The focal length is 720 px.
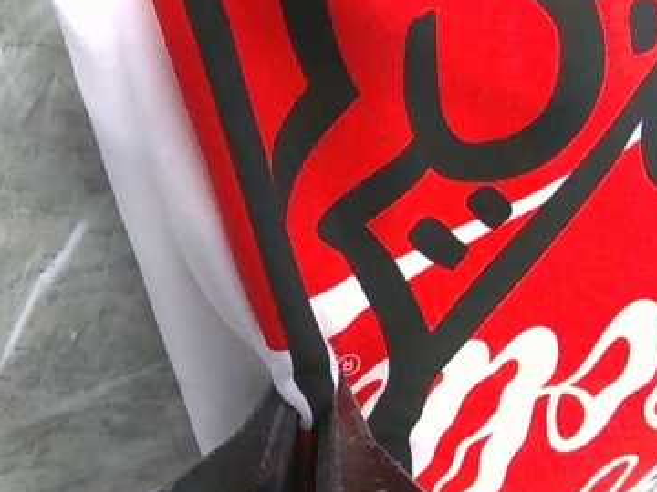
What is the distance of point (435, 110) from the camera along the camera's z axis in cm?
13.6

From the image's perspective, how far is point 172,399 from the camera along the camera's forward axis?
145mm

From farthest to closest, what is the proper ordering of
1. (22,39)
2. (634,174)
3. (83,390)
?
1. (634,174)
2. (83,390)
3. (22,39)

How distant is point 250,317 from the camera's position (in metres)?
0.130

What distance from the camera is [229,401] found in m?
0.141

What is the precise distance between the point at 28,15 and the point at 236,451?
74 mm

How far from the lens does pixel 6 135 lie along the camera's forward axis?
4.62 inches

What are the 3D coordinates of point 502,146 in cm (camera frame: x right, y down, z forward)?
(3.5, -2.0, 14.3)

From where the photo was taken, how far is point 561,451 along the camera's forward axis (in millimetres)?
171

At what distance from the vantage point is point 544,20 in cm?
13.8

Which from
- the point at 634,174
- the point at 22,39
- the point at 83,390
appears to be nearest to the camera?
the point at 22,39

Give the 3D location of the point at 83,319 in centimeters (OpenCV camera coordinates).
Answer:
(-4.5, 1.4, 13.2)

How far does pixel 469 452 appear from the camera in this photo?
16.2 centimetres

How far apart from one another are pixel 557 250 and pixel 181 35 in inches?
3.52

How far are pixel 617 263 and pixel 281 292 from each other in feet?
0.265

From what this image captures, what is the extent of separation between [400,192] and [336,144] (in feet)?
0.054

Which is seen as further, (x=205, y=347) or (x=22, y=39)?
(x=205, y=347)

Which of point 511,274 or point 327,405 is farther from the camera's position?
point 511,274

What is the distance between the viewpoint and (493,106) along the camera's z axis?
5.50 inches

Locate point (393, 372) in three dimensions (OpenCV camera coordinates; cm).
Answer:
(1.4, 2.7, 14.9)

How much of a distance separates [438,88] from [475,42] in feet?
0.035

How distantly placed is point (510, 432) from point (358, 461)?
0.081 m
